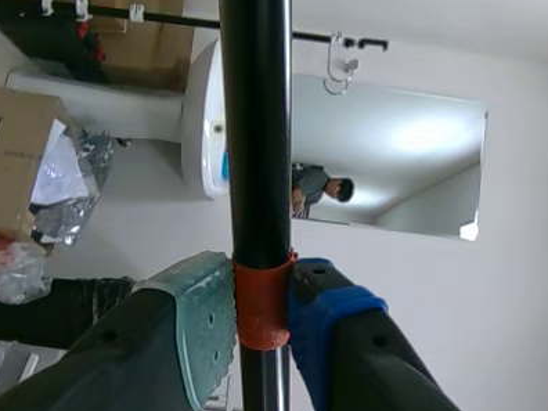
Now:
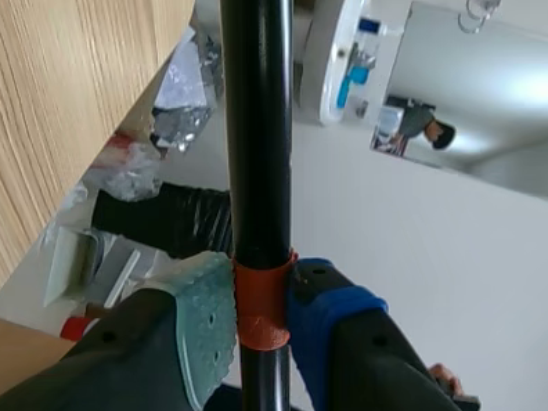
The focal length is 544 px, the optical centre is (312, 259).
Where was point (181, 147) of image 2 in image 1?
[68, 240]
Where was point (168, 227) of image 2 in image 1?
[65, 324]
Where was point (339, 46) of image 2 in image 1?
[214, 122]
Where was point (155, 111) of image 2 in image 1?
[34, 208]
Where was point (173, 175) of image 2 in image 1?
[63, 270]
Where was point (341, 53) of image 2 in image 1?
[217, 128]
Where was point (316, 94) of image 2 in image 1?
[197, 170]
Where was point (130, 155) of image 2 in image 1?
[11, 256]
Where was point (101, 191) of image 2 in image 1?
out of view
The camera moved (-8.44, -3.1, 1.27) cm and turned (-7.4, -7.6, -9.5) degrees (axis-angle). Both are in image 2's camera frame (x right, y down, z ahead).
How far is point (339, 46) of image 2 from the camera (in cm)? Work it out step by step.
In image 1: (214, 122)
Lens distortion: small
With the camera's turn undone = (214, 122) rotated by (7.4, 7.6, 9.5) degrees = (315, 38)
Shift in x = 315 - 339 = -24 px
Pixels from centre = 315 - 312 = 3 px
Depth = (focal length × move right - pixels from centre × move ahead) / shift = (544 × (-8.44) - 3 × 1.27) / (-24) = (-4591.36 - 3.81) / (-24) = -4595.17 / (-24) = 191.5 cm
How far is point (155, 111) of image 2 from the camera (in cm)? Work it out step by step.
In image 1: (34, 208)
Lens distortion: small
With the camera's turn undone = (34, 208) rotated by (7.4, 7.6, 9.5) degrees = (131, 102)
Shift in x = 131 - 155 = -24 px
Pixels from centre = 131 - 312 = -181 px
Depth = (focal length × move right - pixels from centre × move ahead) / shift = (544 × (-8.44) - (-181) × 1.27) / (-24) = (-4591.36 - (-229.87)) / (-24) = -4361.49 / (-24) = 181.7 cm
